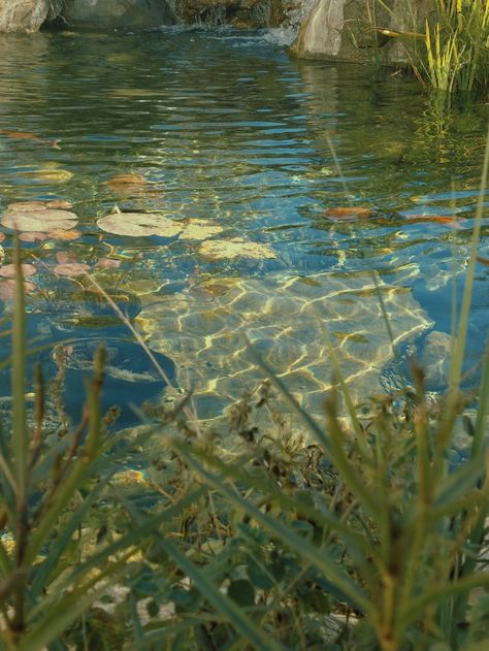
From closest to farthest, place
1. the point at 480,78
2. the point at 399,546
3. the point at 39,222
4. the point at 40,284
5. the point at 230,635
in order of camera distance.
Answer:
the point at 399,546, the point at 230,635, the point at 40,284, the point at 39,222, the point at 480,78

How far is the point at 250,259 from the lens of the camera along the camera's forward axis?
4.55 meters

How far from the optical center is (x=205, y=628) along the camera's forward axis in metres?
1.40

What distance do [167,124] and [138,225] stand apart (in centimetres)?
318

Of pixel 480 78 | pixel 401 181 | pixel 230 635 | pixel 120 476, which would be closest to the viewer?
pixel 230 635

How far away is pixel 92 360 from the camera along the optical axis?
3.56 m

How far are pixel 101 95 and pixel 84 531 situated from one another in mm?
7701

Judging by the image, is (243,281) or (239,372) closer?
(239,372)

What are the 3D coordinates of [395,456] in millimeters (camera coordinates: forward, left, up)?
(1647, -278, -241)

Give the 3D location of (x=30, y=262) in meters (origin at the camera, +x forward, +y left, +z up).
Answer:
(4.42, 1.06, 0.31)

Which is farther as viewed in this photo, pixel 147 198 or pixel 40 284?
pixel 147 198

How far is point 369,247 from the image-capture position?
4703 mm

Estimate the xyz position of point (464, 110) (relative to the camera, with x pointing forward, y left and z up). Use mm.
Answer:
(8352, -2055, 2002)

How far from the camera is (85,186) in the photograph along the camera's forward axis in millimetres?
5805

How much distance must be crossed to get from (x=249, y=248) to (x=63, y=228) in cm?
104

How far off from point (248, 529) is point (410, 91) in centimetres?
884

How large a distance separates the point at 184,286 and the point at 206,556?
261cm

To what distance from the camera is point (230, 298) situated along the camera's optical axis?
4082 millimetres

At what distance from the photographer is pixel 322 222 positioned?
5152 mm

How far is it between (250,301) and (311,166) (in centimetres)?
263

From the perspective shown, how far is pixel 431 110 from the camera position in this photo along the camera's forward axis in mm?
8406

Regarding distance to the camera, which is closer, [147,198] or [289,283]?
[289,283]

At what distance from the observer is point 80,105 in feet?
28.7
